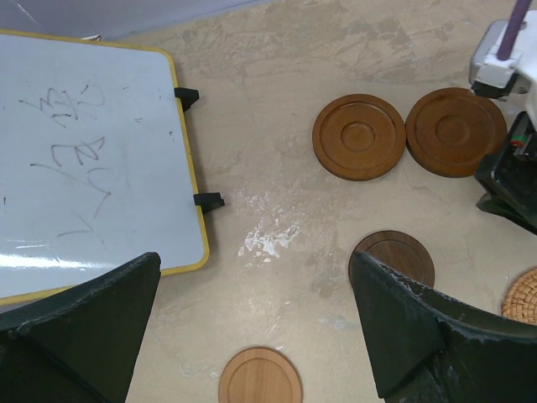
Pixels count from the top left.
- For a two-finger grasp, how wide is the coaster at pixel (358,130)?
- 0.107 meters
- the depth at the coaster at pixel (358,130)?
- Roughly 0.394 meters.
